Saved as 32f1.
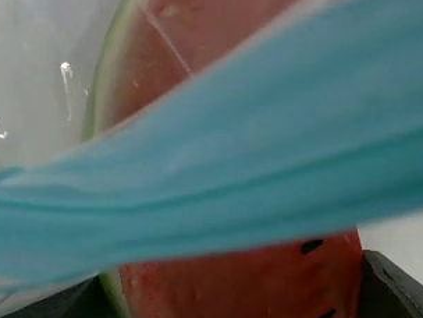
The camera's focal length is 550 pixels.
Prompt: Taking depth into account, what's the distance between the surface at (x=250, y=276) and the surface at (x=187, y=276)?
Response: 1.5 centimeters

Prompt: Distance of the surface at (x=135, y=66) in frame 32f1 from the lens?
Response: 10.6 centimeters

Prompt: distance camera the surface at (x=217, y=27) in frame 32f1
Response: 10.9 centimeters

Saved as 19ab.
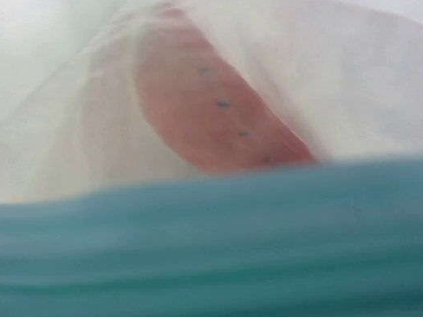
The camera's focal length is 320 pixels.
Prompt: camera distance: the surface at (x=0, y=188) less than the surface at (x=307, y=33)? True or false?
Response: True

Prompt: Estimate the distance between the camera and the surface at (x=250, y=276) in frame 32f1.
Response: 12.1 centimeters

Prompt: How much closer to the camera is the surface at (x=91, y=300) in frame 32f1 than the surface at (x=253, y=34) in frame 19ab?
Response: 10.3 centimeters

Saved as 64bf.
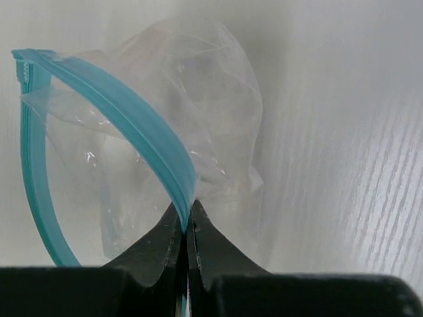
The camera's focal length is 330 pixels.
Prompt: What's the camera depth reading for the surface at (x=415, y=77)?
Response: 18.7 centimeters

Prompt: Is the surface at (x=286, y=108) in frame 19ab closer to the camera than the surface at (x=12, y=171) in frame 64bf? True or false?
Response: True

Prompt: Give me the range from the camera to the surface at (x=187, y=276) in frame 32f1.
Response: 11.7 centimeters

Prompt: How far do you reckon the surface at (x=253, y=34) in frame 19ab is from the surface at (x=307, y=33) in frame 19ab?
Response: 4.2 centimeters

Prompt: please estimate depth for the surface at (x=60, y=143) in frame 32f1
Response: 17.1 centimeters

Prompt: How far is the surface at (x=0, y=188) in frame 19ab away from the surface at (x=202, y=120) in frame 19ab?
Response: 12.9 centimeters

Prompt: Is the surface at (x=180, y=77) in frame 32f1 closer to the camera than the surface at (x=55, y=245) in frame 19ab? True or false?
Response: True

